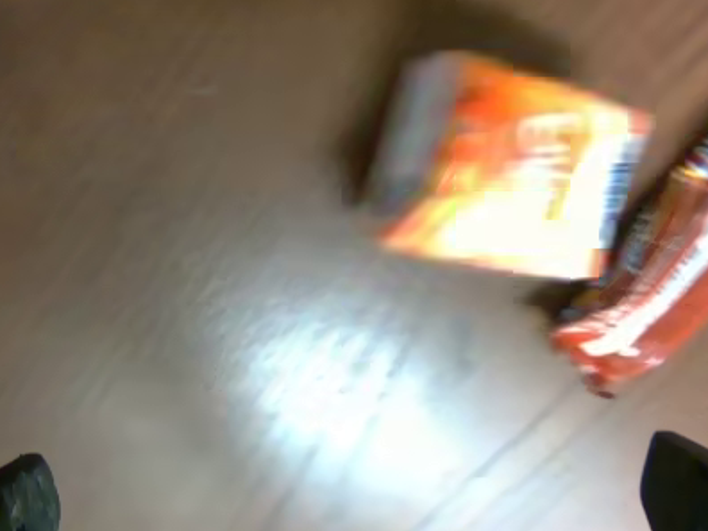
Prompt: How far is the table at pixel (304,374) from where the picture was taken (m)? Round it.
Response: 0.20 meters

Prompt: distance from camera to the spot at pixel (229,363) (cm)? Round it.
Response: 19 centimeters

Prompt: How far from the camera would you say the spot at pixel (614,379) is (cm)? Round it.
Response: 23 centimeters

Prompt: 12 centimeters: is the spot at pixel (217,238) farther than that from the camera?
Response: yes

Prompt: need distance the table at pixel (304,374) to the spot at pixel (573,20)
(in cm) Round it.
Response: 15 centimeters

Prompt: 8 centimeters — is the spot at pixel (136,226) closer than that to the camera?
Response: no

